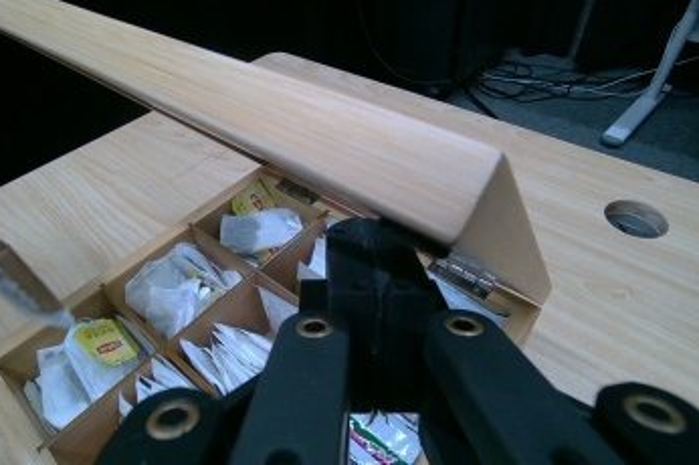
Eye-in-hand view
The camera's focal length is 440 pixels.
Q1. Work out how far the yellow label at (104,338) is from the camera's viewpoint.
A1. About 26cm

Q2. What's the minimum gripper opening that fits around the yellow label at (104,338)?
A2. About 2cm

